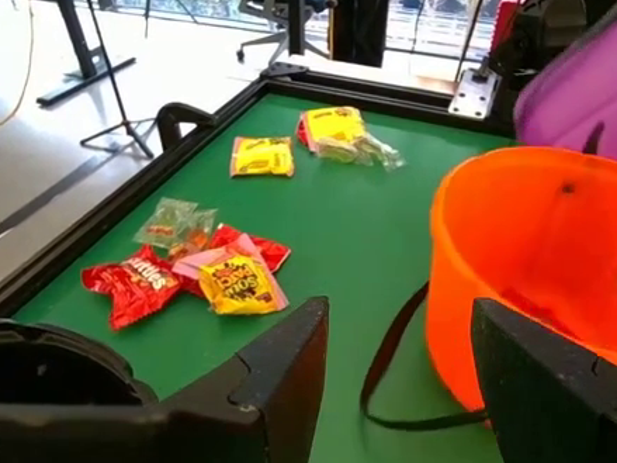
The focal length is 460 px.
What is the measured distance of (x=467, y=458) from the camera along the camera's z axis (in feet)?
0.933

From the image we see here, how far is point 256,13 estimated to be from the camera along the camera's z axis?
8.821 ft

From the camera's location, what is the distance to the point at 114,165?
2165mm

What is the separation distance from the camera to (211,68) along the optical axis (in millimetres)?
3037

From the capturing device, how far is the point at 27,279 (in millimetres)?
394

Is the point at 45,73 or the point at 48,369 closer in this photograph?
the point at 48,369

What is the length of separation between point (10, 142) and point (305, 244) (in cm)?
240.0

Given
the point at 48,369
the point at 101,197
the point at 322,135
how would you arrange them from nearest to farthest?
the point at 48,369 → the point at 322,135 → the point at 101,197

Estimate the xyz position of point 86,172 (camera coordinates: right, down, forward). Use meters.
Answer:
(-0.990, -0.264, 2.114)

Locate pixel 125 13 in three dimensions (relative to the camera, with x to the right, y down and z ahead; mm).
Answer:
(-1445, -1732, 3748)

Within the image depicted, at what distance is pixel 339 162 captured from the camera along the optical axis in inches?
22.04

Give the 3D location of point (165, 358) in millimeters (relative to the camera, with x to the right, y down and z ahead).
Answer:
(-107, 95, 349)

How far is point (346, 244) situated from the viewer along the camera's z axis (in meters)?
0.445

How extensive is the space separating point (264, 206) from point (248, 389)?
0.433 meters

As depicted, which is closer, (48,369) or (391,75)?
(48,369)

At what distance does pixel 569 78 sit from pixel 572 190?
84 millimetres

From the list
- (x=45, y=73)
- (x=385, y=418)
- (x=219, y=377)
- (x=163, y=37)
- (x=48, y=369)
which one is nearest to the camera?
(x=219, y=377)

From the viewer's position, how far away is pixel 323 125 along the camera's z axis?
0.595 m

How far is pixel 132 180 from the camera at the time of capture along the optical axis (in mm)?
503

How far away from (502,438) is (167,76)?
3.157 metres

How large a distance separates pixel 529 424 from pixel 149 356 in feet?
1.065

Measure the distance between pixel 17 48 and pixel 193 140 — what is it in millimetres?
3407

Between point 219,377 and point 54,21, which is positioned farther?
point 54,21
